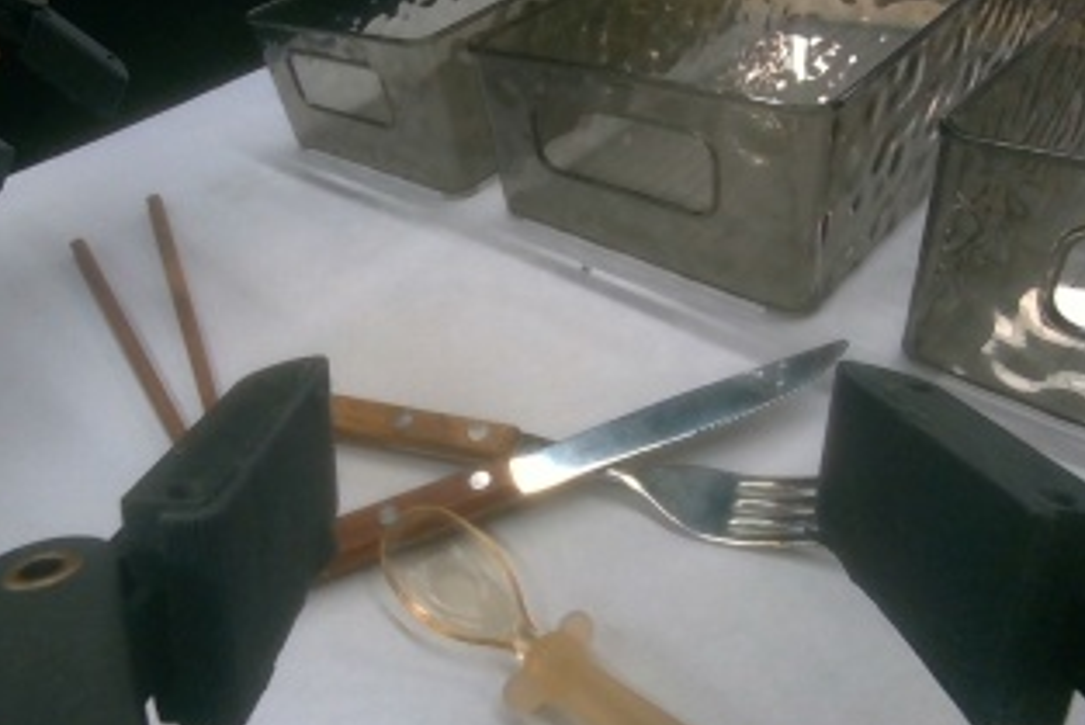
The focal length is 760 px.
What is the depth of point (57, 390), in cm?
30.8
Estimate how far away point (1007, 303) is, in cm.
19.8
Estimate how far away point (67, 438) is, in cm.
28.2
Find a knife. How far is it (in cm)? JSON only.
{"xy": [507, 483], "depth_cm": 21.3}
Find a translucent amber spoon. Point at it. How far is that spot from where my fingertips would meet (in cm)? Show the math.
Where the fingertips would meet: at (567, 411), depth: about 11.2 cm
Translucent amber spoon: at (445, 567), depth: about 20.8 cm
Ahead = object depth - fingertip depth = 20.8 - 11.2 = 9.6 cm
Right of the fingertips: about -2.6 cm
Down from the fingertips: about 5.0 cm
Distance = sqrt(ahead^2 + right^2 + down^2) = sqrt(9.6^2 + (-2.6)^2 + 5.0^2) = 11.1 cm
